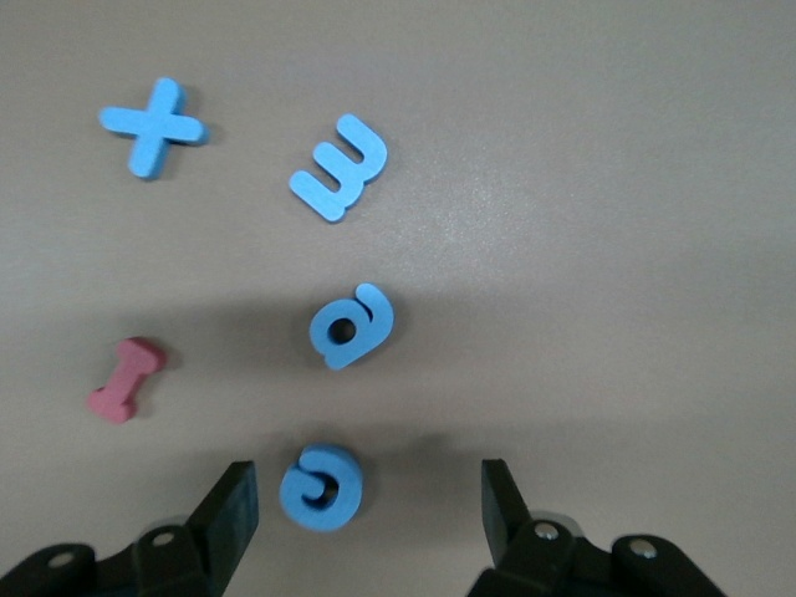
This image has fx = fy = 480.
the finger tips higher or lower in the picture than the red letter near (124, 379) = Lower
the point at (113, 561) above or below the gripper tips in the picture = Below
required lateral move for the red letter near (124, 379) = Left
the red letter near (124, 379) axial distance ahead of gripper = 25 mm
